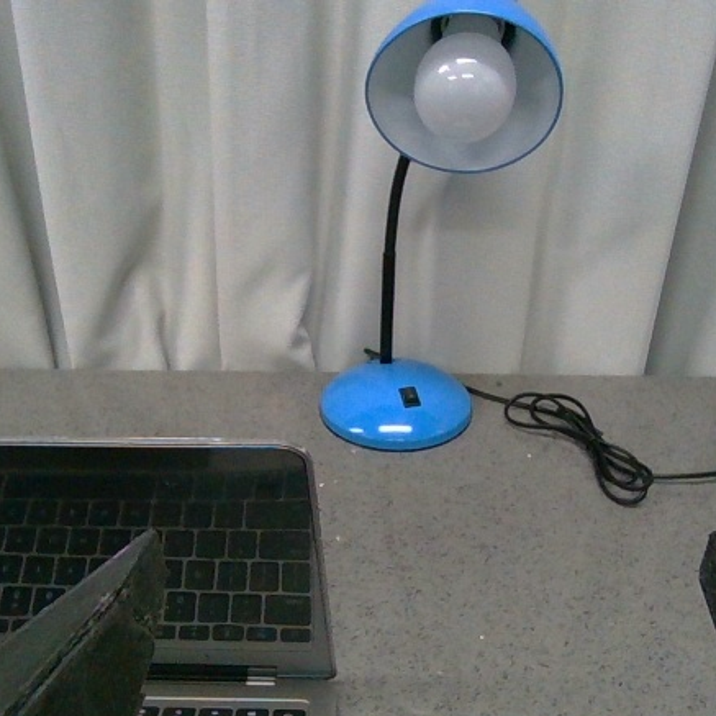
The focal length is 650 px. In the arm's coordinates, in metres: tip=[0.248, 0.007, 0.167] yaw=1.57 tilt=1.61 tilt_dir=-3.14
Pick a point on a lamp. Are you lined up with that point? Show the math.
Lamp: at (466, 77)
Spot straight below the gripper: below the picture
Offset right in the picture: about 0.047 m
Offset up in the picture: about 0.327 m
Picture right, in the arm's axes = (cos(yaw), sin(yaw)) = (cos(1.57), sin(1.57)) = (0.001, 1.000)
Picture up, in the arm's axes = (-sin(yaw), cos(yaw)) = (-1.000, 0.001)
Move = offset right * picture right + offset up * picture up = 0.047 * (0.001, 1.000) + 0.327 * (-1.000, 0.001) = (-0.327, 0.047) m
New position = tip + move = (0.248, 0.007) + (-0.327, 0.047) = (-0.079, 0.054) m
Distance to move = sqrt((-0.327)^2 + 0.047^2) = 0.330 m
Lined up (within 0.02 m)? 0.330 >= 0.02, so no
